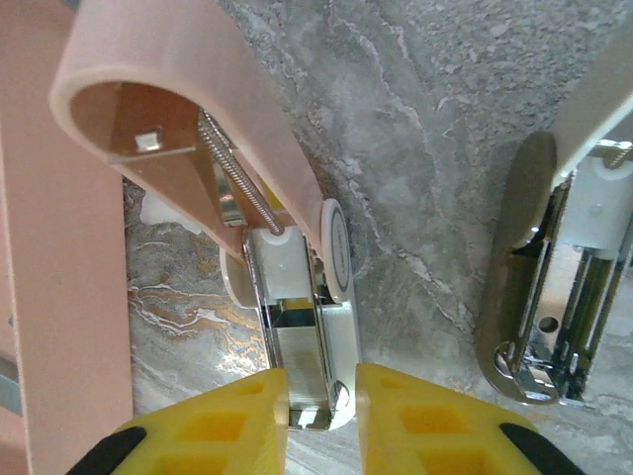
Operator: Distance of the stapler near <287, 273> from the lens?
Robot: 0.093 meters.
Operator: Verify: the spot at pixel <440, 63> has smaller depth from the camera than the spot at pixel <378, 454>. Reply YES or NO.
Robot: NO.
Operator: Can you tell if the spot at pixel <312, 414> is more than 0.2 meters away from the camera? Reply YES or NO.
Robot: NO.
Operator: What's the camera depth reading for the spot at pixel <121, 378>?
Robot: 0.123 meters.
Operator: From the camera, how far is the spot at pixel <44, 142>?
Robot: 0.086 meters.
